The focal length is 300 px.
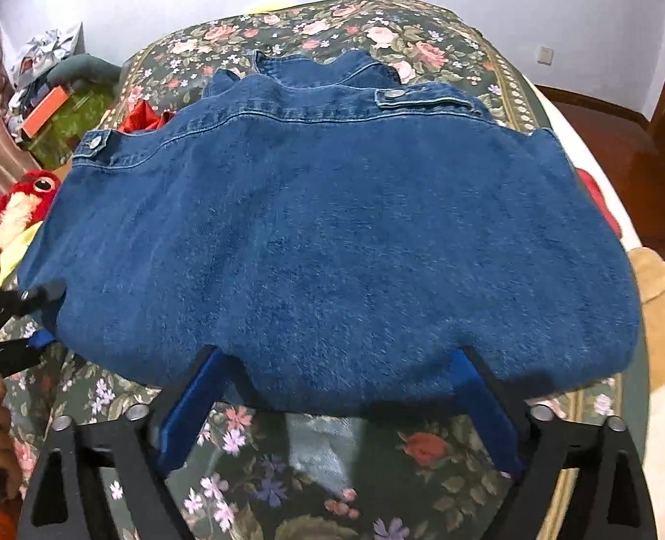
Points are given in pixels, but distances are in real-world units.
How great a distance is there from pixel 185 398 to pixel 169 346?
56mm

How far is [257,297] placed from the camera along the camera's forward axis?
0.128m

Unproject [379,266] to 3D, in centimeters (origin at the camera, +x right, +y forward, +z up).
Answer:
(2.0, 12.9, 0.1)

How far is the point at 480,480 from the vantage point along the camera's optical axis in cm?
10.3

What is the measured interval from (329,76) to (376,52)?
0.504 ft

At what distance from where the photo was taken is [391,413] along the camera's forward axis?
4.64 inches

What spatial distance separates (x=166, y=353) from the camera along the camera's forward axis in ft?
0.403

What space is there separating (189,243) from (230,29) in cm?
56.2

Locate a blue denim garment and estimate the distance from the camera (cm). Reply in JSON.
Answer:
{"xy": [334, 241], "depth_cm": 13.6}

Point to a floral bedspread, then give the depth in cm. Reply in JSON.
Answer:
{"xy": [325, 498], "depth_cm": 10.4}

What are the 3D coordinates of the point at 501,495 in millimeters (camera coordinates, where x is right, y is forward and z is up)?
(81, 96, -109)

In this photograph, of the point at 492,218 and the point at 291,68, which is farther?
the point at 291,68

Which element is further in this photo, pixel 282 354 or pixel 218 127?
pixel 218 127

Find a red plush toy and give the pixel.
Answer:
[19, 211]

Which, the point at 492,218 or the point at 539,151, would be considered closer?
the point at 492,218

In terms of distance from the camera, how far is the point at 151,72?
0.391 meters

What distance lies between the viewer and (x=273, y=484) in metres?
0.110

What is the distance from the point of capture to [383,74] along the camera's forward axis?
211mm

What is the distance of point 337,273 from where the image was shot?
0.424 ft

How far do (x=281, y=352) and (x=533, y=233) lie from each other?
0.438 feet
